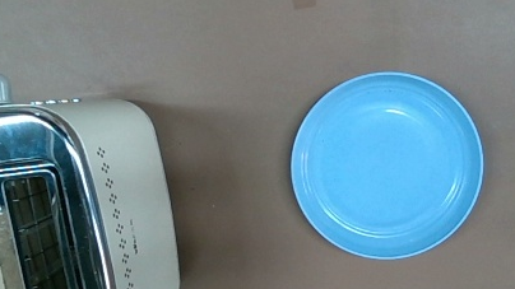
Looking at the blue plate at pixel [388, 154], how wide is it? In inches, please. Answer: 7.8 inches.
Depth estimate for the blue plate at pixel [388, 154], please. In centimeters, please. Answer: 52.7 centimeters.
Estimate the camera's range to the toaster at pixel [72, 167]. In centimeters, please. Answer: 37.3 centimeters.
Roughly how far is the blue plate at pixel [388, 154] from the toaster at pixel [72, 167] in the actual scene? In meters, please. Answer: 0.310 meters.
